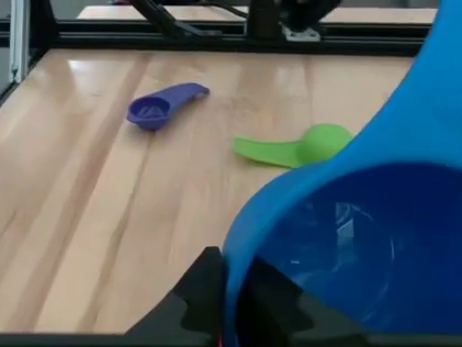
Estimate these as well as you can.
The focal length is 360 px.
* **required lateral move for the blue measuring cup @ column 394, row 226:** right
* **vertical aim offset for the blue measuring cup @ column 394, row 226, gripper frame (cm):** 0.4 up
